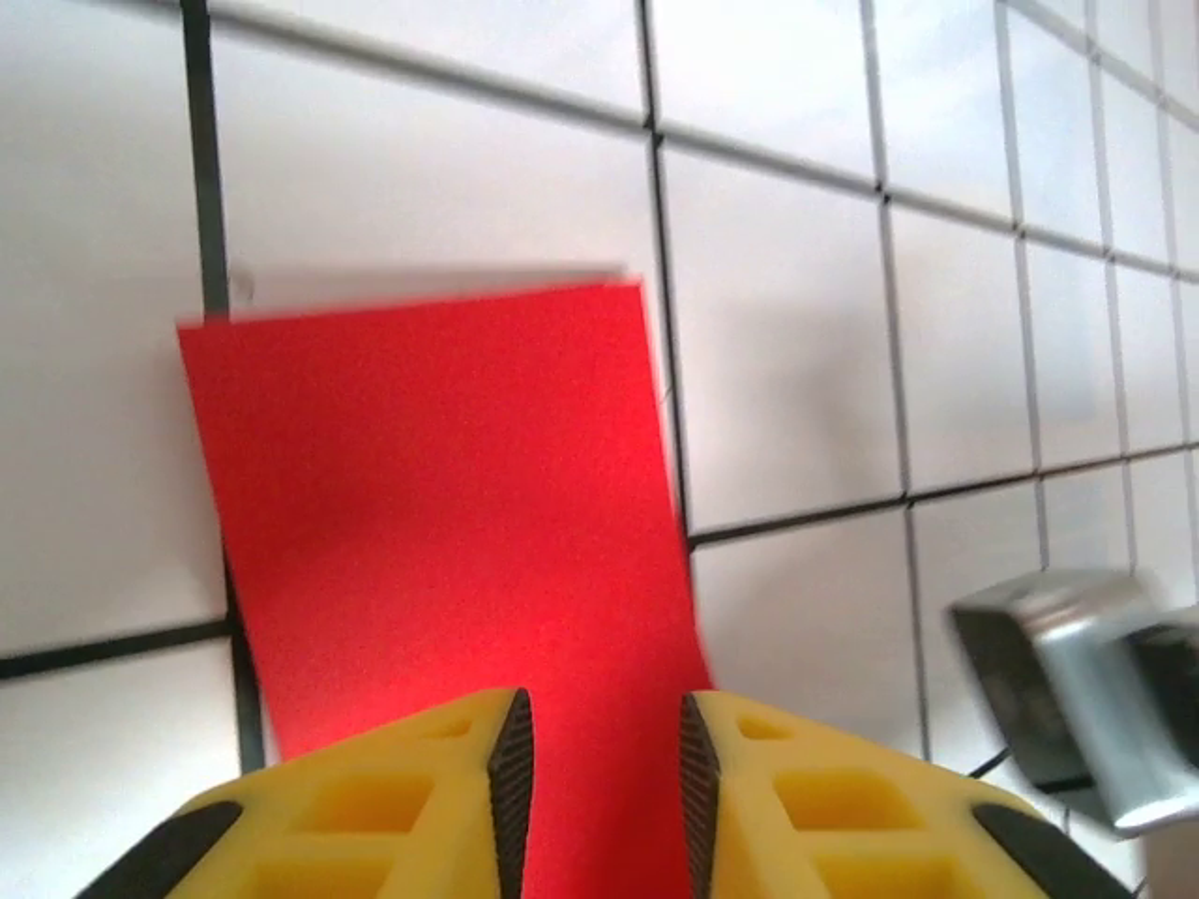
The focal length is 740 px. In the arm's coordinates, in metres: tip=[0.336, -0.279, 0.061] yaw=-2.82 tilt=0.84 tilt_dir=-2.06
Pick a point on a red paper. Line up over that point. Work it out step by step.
Red paper: pixel (439, 472)
Where the gripper would land: (417, 656)
Offset right in the image ≈ 0.003 m
Offset up in the image ≈ 0.034 m
Image right, in the arm's axes = (cos(yaw), sin(yaw)) = (cos(-2.82), sin(-2.82)) = (-0.949, -0.316)
Image up, in the arm's axes = (-sin(yaw), cos(yaw)) = (0.316, -0.949)
Move = offset right × image right + offset up × image up = 0.003 × (-0.949, -0.316) + 0.034 × (0.316, -0.949) = (0.008, -0.033) m
Goal = tip + move = (0.336, -0.279) + (0.008, -0.033) = (0.344, -0.312) m
Distance to move = √(0.008² + (-0.033)²) = 0.034 m
Lined up before moving (within 0.02 m)? 0.034 ≥ 0.02, so no
